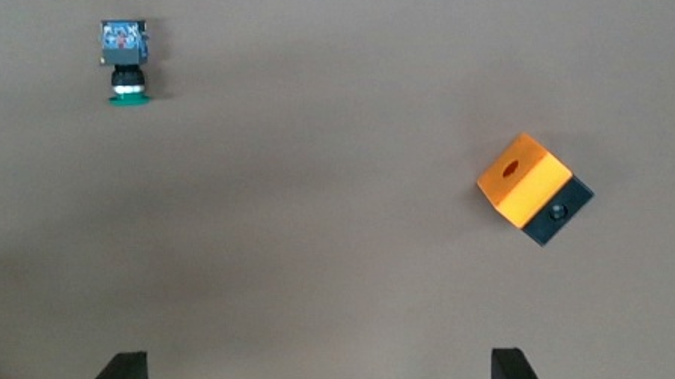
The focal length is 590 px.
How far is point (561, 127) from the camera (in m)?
0.603
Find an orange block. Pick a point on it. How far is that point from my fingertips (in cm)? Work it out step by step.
Where the fingertips would meet: pixel (320, 360), depth ≈ 16.4 cm
Orange block: pixel (528, 175), depth ≈ 53.9 cm
Forward = object depth - fingertip depth = 53.9 - 16.4 = 37.5 cm
Right of the fingertips ≈ 16.7 cm
Down from the fingertips ≈ -3.5 cm
Straight-line distance = √(forward² + right² + down²) = √(37.5² + 16.7² + (-3.5)²) = 41.2 cm
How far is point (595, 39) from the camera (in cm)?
57.9
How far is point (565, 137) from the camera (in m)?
0.607
